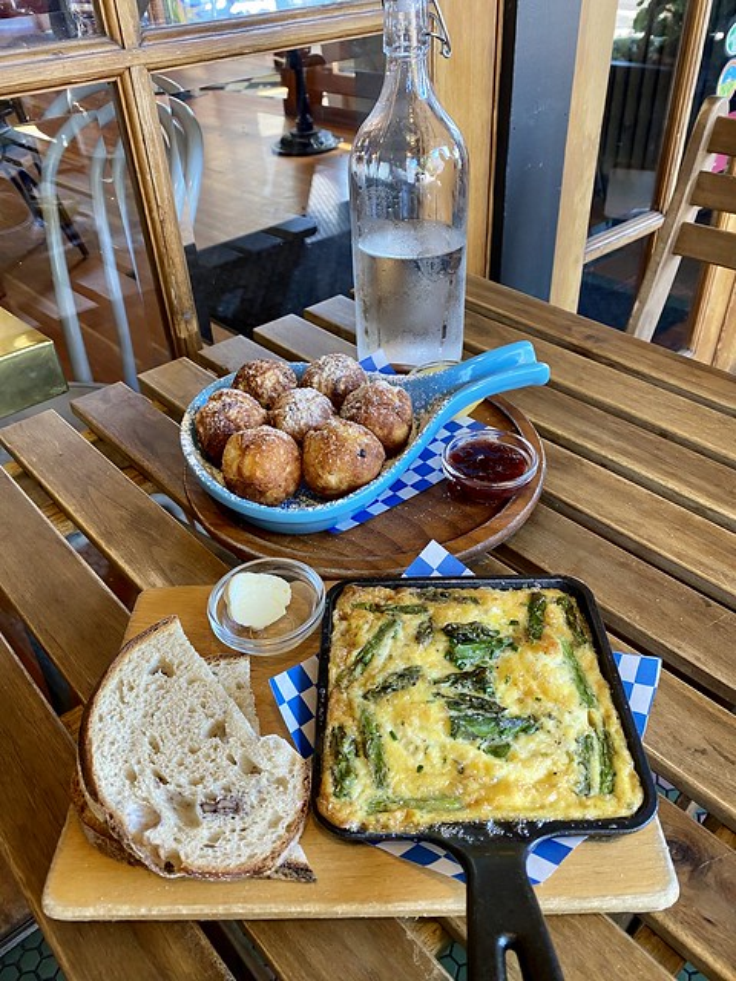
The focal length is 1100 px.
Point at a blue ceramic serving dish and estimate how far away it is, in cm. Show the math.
Pixel: (427, 423)
Opposite edges: (218, 500), (546, 365)
Span in the image = sqrt((546 - 218)**2 + (500 - 365)**2) = 355 px
Actual span ~ 22.8 cm
Distance from the camera = focal length * actual span / span in the image = 1100 * 22.8 / 355 = 70.6 cm
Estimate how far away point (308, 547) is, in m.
0.655
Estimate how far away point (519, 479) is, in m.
0.681
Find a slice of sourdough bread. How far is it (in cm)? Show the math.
Pixel: (186, 765)
Opposite edges: (112, 664), (266, 872)
Span in the image = sqrt((266 - 112)**2 + (872 - 664)**2) = 259 px
Actual span ~ 11.9 cm
Distance from the camera = focal length * actual span / span in the image = 1100 * 11.9 / 259 = 50.5 cm
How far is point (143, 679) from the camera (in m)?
0.547
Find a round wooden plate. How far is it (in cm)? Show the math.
Pixel: (390, 526)
Opposite edges: (227, 547), (540, 492)
Span in the image = sqrt((540 - 227)**2 + (547 - 492)**2) = 318 px
Actual span ~ 19.1 cm
Distance from the camera = focal length * actual span / span in the image = 1100 * 19.1 / 318 = 66.1 cm
